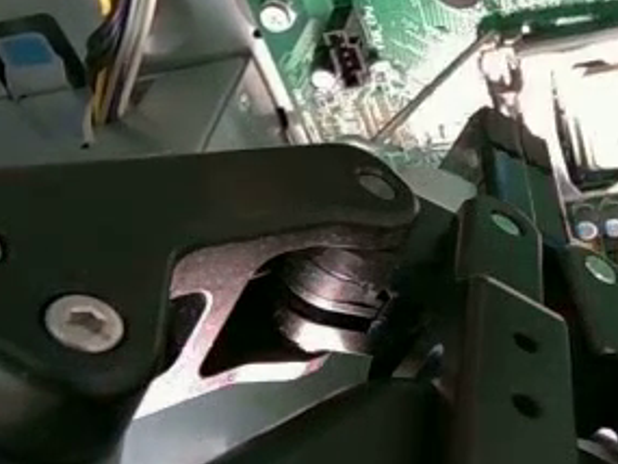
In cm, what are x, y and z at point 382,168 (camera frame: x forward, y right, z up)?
(12.1, 1.1, 0.9)

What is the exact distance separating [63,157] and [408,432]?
0.155m

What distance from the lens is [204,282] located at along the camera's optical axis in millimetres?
97

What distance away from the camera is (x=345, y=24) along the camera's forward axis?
0.630 ft

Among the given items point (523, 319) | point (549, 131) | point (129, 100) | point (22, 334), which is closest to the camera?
point (22, 334)

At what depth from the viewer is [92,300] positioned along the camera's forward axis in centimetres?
7.9

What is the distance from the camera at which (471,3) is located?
189 millimetres

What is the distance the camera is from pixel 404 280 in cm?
11.6

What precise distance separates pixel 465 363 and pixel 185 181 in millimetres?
38

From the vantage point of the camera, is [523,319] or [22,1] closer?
[523,319]

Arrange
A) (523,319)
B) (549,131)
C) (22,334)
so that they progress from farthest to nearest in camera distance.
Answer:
(549,131)
(523,319)
(22,334)

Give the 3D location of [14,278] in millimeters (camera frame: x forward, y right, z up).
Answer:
(78, -25, -4)

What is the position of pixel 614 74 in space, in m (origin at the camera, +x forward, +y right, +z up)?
(0.185, 0.069, 0.035)

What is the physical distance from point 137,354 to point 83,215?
18 millimetres

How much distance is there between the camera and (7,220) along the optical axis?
8.4cm

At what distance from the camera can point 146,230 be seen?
90mm

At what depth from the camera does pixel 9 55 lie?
0.794ft

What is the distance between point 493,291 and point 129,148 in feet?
0.426

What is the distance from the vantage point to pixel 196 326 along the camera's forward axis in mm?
101

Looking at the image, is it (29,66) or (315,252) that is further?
(29,66)

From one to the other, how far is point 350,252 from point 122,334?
4.1 centimetres

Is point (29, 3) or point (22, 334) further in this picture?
point (29, 3)
